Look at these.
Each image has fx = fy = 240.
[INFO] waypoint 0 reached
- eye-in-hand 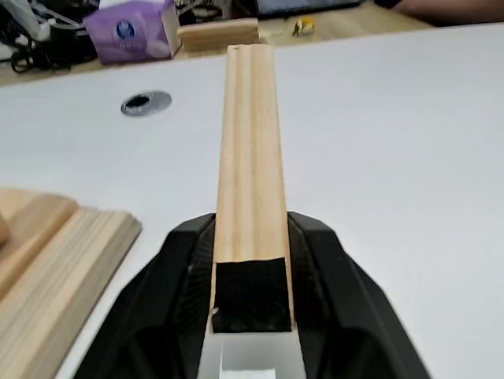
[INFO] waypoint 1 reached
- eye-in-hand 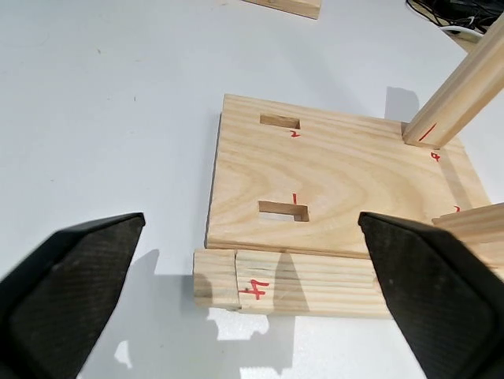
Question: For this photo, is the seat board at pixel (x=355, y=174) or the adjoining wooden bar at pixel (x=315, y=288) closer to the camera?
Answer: adjoining wooden bar

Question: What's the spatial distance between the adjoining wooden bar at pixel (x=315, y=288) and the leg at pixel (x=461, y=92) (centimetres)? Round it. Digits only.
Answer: 18

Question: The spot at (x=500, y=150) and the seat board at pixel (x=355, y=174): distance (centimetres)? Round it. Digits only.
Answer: 23

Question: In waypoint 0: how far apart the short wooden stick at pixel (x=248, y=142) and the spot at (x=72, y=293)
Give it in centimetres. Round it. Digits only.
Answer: 12

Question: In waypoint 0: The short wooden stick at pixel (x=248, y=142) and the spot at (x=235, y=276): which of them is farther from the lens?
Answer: short wooden stick at pixel (x=248, y=142)

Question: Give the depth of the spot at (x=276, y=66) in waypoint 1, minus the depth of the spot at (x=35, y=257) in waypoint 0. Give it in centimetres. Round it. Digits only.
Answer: 15

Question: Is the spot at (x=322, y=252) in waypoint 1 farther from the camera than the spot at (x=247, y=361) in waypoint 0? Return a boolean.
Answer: True

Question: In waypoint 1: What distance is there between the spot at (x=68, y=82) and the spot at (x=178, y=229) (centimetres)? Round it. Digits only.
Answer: 18

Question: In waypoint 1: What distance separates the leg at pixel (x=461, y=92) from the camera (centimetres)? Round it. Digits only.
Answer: 18

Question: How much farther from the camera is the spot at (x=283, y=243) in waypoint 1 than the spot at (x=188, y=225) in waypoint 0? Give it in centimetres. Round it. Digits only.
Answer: 7

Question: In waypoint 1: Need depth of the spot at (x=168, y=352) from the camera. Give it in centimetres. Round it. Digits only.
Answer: 13

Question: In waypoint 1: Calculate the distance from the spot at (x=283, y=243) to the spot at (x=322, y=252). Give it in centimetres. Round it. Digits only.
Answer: 3

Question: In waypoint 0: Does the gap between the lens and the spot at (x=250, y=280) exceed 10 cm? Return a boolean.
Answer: False

